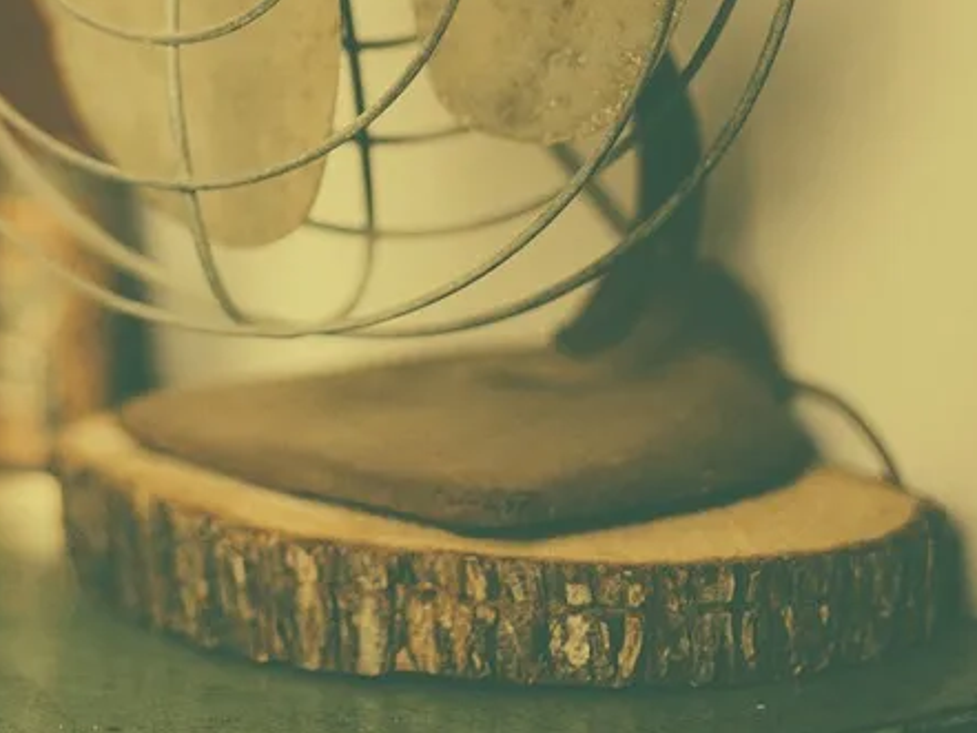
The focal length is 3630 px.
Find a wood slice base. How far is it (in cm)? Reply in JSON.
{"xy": [504, 590], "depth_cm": 100.0}
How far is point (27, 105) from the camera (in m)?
1.387
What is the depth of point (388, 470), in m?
1.027
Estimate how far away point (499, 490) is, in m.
1.007
